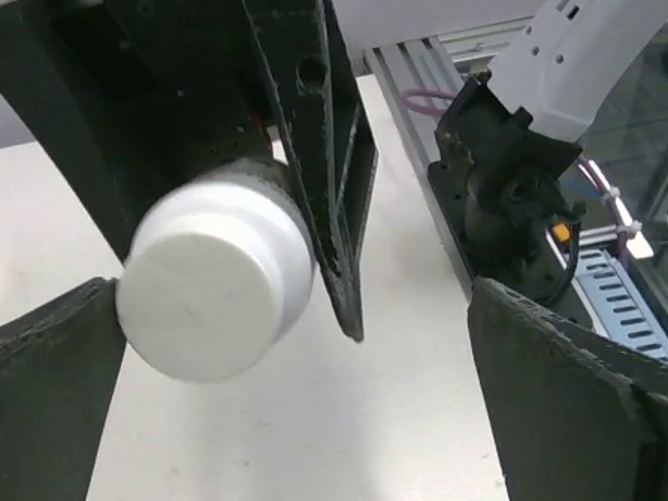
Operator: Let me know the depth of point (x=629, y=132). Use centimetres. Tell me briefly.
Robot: 57.3 cm, roughly.
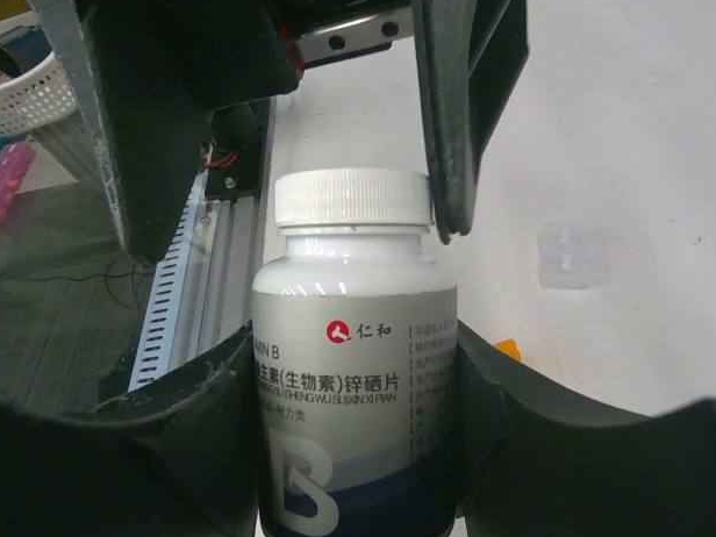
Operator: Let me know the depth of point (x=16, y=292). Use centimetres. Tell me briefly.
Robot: 54.7 cm, roughly.
